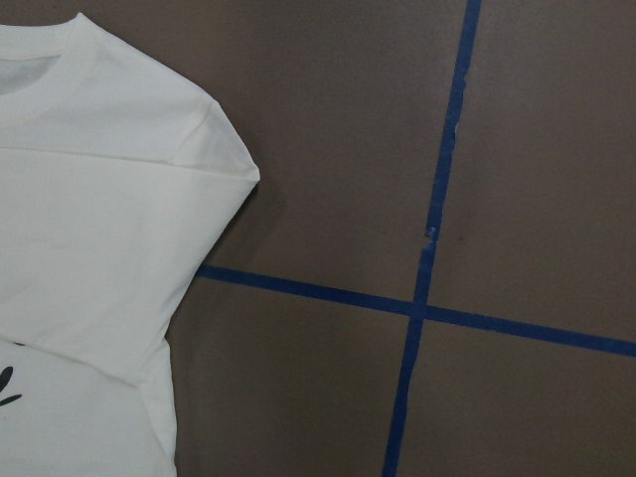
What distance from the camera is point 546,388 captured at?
12.83 inches

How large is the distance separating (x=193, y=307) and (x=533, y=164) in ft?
0.90

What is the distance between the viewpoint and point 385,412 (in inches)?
13.19

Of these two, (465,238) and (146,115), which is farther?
(146,115)

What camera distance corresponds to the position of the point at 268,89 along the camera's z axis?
352mm

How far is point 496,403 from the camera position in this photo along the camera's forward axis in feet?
1.08

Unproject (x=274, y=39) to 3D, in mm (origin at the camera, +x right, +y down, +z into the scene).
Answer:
(-34, -152, 352)

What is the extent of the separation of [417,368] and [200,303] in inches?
6.66

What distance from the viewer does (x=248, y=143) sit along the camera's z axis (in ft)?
1.15

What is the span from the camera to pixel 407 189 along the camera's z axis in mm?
339

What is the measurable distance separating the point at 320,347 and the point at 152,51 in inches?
10.41

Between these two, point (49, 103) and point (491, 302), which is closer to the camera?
point (491, 302)

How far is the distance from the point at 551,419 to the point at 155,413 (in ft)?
0.94

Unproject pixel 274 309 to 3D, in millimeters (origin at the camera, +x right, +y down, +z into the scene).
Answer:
(-33, 55, 345)

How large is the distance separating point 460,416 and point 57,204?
345 mm

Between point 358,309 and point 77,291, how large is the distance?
216 mm

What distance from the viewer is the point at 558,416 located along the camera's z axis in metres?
0.33

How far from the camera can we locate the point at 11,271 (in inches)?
14.14

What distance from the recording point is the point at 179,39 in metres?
0.36

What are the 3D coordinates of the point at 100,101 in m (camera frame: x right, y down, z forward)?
(-0.173, -0.107, 0.364)
